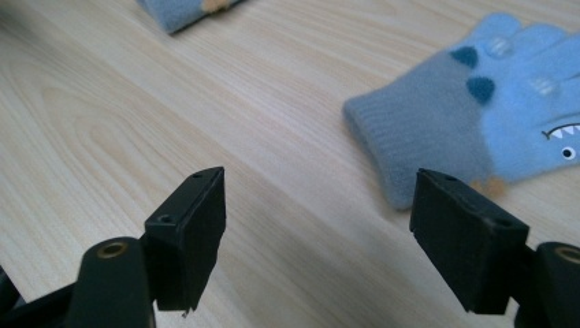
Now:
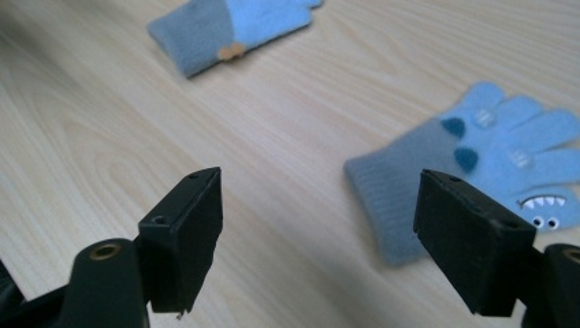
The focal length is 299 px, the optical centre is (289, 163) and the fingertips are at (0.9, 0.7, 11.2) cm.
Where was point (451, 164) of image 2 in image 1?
[464, 96]
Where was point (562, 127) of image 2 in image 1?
out of view
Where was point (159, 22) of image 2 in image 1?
out of view
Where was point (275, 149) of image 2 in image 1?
[267, 99]
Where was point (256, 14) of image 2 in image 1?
out of view
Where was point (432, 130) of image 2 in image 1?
[441, 62]
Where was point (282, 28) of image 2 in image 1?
out of view
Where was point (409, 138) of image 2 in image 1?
[415, 73]
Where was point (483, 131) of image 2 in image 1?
[499, 61]
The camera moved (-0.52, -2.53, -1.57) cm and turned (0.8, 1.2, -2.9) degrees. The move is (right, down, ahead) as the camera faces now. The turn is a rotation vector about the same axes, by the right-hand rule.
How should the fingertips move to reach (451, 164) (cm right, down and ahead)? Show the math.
In image 1: (464, 96)
Lens distortion: small
Without the rotation = (464, 96) rotated by (-0.8, -1.2, 2.9) degrees = (458, 110)
Parallax in y = 110 - 164 = -54 px
Pixels from centre = 110 - 163 = -53 px
Depth = (focal length * move down - pixels from centre * move ahead) / parallax = (299 * (-2.53) - (-53) * (-1.57)) / (-54) = (-756.47 - 83.21) / (-54) = -839.68 / (-54) = 15.5 cm
Right of the camera = (x - centre x) * depth / focal length = (451 - 289) * 15.5 / 299 = 8.4 cm
Down from the camera = (y - centre y) * depth / focal length = (164 - 163) * 15.5 / 299 = 0.1 cm
From the fingertips = (right, down, depth) - fingertips = (8.4, 0.1, 15.5) - (0.9, 0.7, 11.2) = (7.5, -0.6, 4.3) cm
Would the fingertips close on that exact spot? no
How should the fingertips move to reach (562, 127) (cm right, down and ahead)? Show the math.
In image 1: out of view, so can't triangulate
Estimated depth ≈ 16.3 cm
Right of the camera ≈ 15.1 cm
Down from the camera ≈ -2.0 cm
From the fingertips = (right, down, depth) - fingertips = (15.1, -2.0, 16.3) - (0.9, 0.7, 11.2) = (14.2, -2.7, 5.1) cm
Would the fingertips close on that exact spot? no
